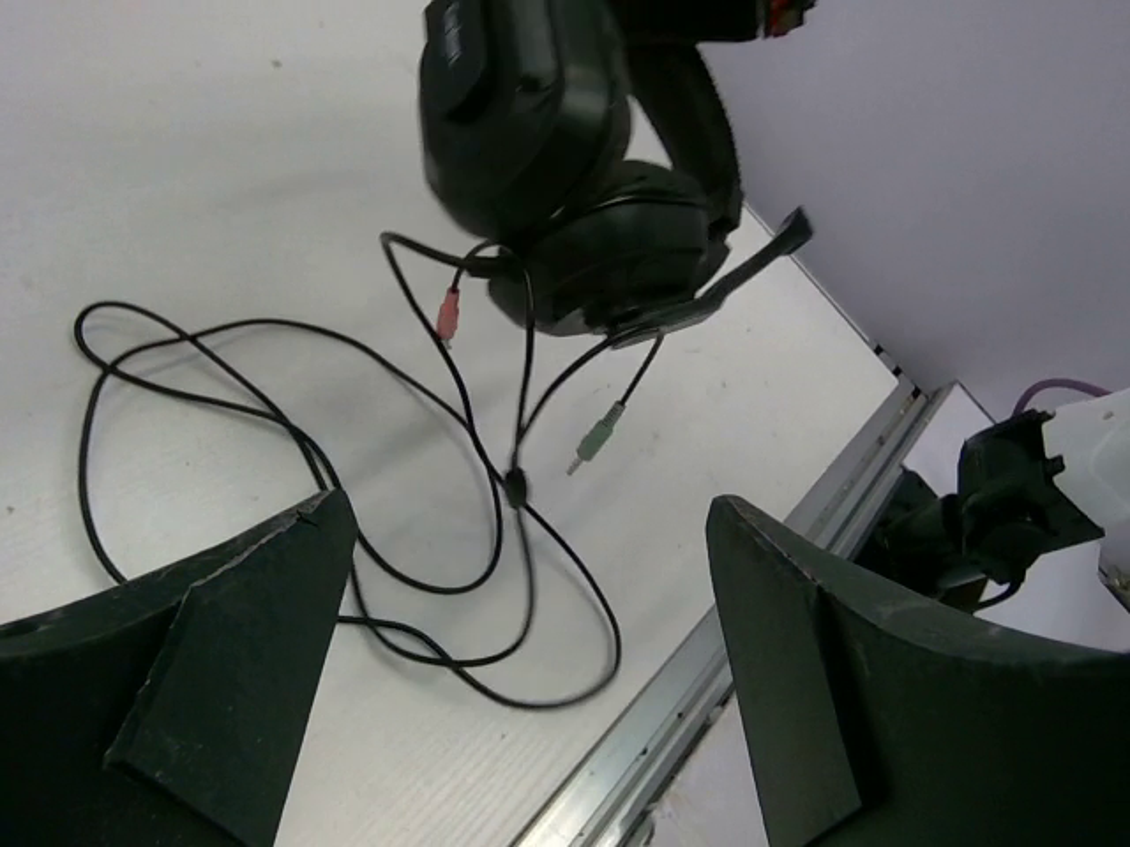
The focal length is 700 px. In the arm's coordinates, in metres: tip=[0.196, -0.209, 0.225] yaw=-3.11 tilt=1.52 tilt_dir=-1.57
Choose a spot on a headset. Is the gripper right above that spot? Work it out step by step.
Headset: pixel (527, 80)
Spot straight below the gripper: (314, 720)
Gap right in the image ≈ -0.015 m (as if seen from straight overhead; perspective puts the point's pixel right of the landing spot)
Gap up in the image ≈ 0.127 m
Image right, in the arm's axes = (cos(yaw), sin(yaw)) = (cos(-3.11), sin(-3.11)) = (-1.000, -0.032)
Image up, in the arm's axes = (-sin(yaw), cos(yaw)) = (0.032, -1.000)
Move = gap right × image right + gap up × image up = -0.015 × (-1.000, -0.032) + 0.127 × (0.032, -1.000) = (0.019, -0.127) m
Goal = tip + move = (0.196, -0.209) + (0.019, -0.127) = (0.215, -0.336) m
Distance to move = √(0.019² + (-0.127)²) = 0.128 m
Lined up (within 0.02 m)? 0.128 ≥ 0.02, so no
